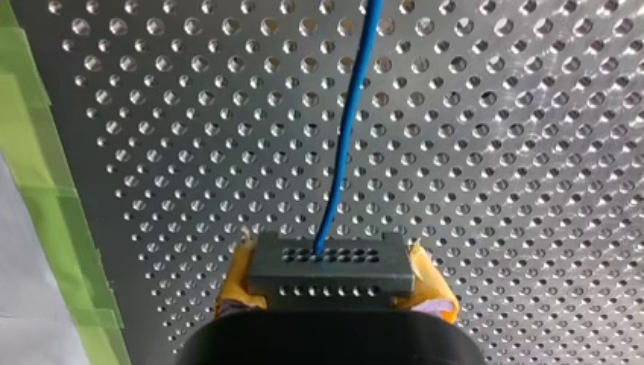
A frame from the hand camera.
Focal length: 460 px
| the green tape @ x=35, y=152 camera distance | 29.2 cm |
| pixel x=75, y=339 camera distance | 41.8 cm |
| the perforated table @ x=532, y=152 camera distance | 28.0 cm |
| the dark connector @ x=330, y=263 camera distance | 11.5 cm |
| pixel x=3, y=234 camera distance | 34.3 cm |
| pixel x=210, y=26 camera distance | 24.0 cm |
